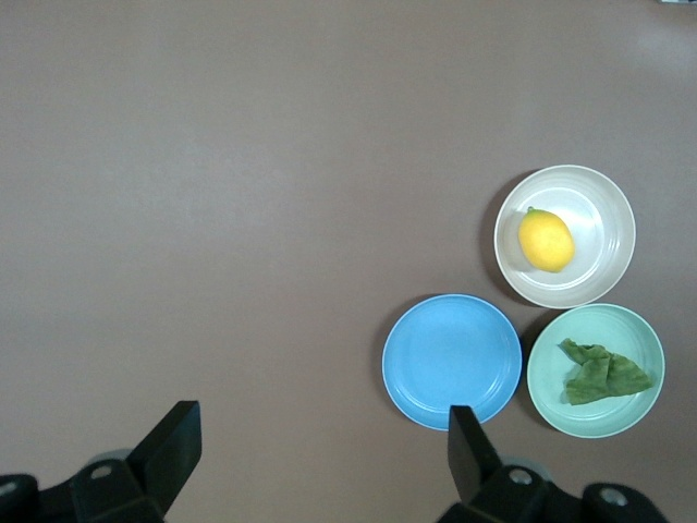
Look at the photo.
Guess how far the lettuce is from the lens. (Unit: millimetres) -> 589
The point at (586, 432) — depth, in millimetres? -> 607
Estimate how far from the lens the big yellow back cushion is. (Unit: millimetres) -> Can't see any big yellow back cushion
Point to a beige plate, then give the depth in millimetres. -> (604, 223), 585mm
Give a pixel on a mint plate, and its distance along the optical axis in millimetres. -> (643, 339), 592mm
